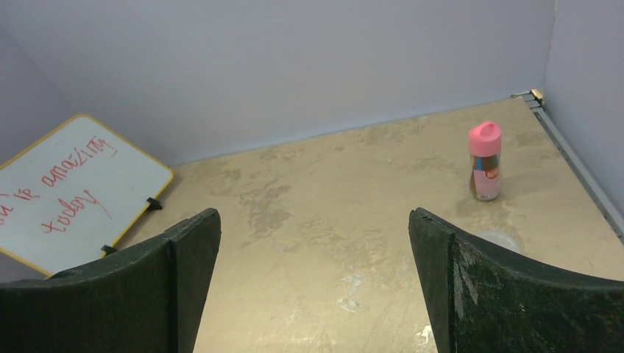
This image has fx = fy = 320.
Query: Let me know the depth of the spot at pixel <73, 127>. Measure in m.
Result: about 0.777 m
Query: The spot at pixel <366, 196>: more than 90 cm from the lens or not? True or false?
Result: false
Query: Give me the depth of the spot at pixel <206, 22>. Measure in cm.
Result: about 69.3 cm
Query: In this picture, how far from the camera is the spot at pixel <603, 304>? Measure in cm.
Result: about 4.9 cm
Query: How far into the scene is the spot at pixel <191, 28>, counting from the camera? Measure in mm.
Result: about 706 mm
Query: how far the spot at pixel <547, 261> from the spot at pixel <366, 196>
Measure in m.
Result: about 0.294 m
